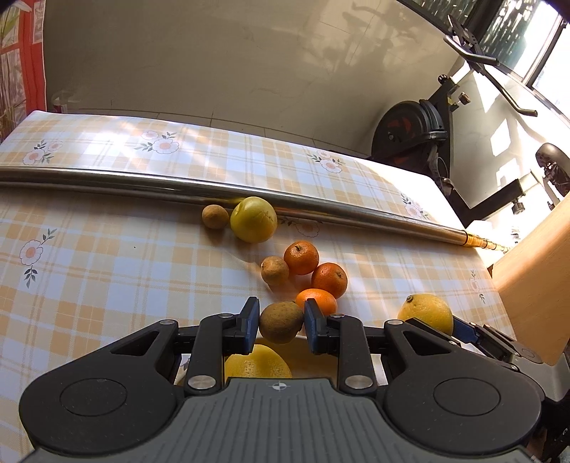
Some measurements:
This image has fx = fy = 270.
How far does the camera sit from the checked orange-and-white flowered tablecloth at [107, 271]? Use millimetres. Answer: From where the picture was taken, the checked orange-and-white flowered tablecloth at [107, 271] is about 205 millimetres away.
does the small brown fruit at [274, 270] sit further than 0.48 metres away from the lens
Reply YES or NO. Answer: NO
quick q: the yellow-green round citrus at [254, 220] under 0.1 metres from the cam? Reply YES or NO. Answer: NO
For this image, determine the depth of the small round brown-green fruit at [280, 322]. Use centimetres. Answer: From the viewpoint of this photo, the small round brown-green fruit at [280, 322] is 11.8 centimetres away.
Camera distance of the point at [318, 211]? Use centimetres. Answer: Along the camera's viewing axis, the point at [318, 211] is 31.6 centimetres out.
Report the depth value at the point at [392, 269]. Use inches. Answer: From the lens, the point at [392, 269] is about 13.0 inches away.
